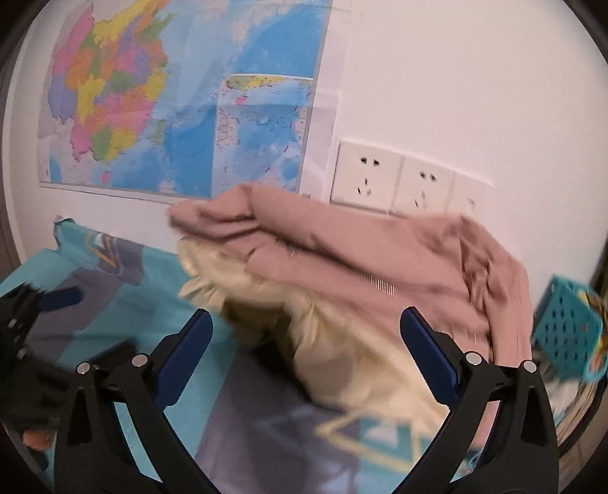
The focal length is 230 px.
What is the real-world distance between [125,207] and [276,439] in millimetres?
455

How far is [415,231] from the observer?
0.832 feet

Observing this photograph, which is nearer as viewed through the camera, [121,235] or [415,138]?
[415,138]

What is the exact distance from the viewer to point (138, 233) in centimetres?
37.5

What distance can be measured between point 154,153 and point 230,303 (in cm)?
28.4

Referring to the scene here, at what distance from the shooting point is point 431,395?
15.7 cm

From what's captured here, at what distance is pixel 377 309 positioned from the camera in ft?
0.677

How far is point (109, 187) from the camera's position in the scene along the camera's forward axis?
0.341 metres

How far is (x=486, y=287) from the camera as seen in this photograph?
0.793 ft

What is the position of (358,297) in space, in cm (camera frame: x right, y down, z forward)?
(5.0, 4.8, 21.0)

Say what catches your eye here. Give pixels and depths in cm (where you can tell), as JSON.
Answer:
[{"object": "pink jacket", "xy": [361, 258], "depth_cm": 20.1}, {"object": "cream garment", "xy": [342, 342], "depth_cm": 19.8}, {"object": "teal perforated basket", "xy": [570, 327]}]

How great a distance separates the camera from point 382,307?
205 mm

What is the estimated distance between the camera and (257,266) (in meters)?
0.218

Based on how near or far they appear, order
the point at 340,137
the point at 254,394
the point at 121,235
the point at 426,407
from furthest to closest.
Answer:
the point at 121,235, the point at 340,137, the point at 254,394, the point at 426,407

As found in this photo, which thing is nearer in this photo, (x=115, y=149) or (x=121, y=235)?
(x=115, y=149)

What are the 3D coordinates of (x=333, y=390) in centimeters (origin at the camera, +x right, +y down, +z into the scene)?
(2.6, 12.7, 17.8)

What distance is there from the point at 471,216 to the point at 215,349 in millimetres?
405

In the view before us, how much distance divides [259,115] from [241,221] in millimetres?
147
